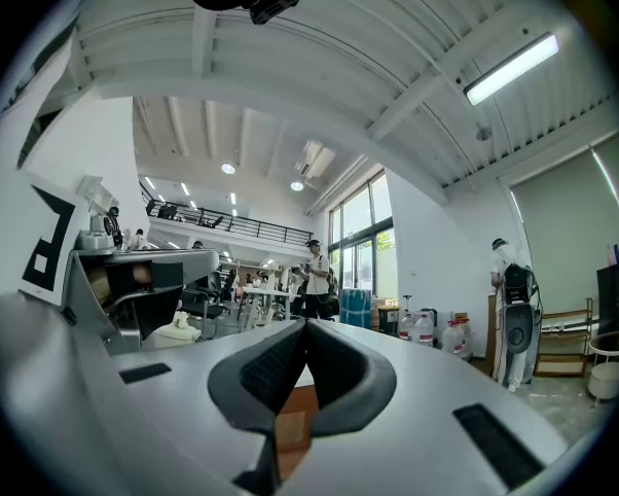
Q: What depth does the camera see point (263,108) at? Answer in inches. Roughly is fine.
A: Point (263,108) sits about 45 inches away.
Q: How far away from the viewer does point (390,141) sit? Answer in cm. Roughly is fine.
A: Its depth is about 157 centimetres.
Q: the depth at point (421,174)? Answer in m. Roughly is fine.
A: 1.80 metres.
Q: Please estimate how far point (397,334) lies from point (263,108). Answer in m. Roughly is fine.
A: They're about 3.94 metres apart.
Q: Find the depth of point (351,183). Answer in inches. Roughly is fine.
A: 185 inches.
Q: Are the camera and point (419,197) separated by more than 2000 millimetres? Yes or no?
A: yes
